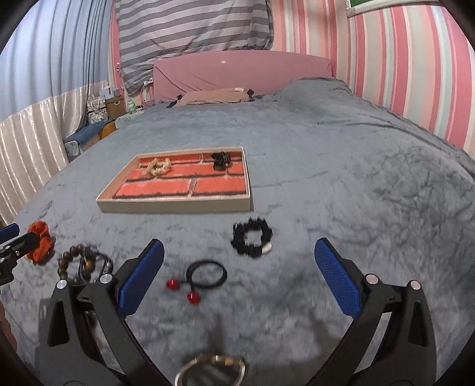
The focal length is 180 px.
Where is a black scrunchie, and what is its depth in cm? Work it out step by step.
Position in the image: (259, 224)
Edges: (233, 232), (269, 240)
Size in the image = √((269 - 233)² + (240 - 232)²) = 37 px
Physical size ≈ 5.7 cm
Depth = focal length × physical size / size in the image = 180 × 5.7 / 37 = 27.7 cm
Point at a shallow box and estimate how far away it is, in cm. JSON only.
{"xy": [192, 188], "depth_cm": 40.3}
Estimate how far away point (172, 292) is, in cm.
20.3
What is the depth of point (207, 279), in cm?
22.3
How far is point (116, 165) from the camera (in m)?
0.533
